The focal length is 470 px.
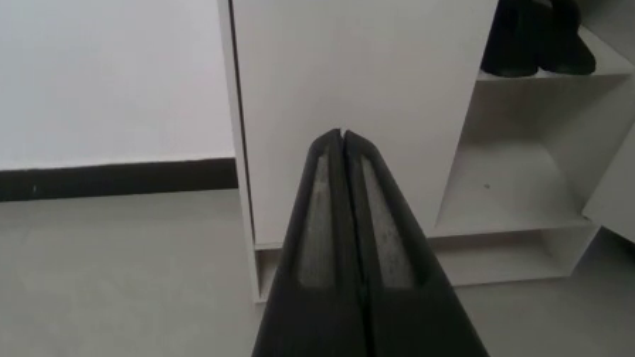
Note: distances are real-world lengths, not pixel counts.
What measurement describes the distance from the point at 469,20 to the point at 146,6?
450mm

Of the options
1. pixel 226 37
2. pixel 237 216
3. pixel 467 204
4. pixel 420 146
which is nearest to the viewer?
pixel 226 37

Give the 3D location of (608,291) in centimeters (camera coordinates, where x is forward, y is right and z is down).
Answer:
(76.5, 46.8, 18.1)

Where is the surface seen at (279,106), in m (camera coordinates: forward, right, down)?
(0.455, -0.037, -0.071)

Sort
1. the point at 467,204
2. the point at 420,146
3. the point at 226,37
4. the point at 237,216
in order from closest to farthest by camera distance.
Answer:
the point at 226,37, the point at 420,146, the point at 467,204, the point at 237,216

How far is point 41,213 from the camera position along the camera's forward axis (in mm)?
828

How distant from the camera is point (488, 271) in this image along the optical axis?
0.756 meters

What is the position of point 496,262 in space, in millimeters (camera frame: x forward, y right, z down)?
(768, 290, 136)

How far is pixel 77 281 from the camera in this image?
735mm

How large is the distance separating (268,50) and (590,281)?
67.3 cm

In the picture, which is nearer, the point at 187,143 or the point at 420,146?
the point at 420,146

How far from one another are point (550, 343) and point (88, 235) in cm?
75.7

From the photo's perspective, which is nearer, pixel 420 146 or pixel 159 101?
pixel 420 146

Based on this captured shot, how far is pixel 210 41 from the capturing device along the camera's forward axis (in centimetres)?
69.1

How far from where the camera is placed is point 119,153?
0.806 metres

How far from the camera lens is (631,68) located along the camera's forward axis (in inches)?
22.74

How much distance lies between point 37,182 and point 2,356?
0.996 feet

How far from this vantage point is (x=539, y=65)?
568mm

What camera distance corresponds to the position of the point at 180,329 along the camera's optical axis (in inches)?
26.95

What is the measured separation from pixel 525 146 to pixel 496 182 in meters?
0.109

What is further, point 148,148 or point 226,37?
point 148,148

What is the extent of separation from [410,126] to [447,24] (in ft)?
0.379

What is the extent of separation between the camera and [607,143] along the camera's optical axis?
62.9 centimetres
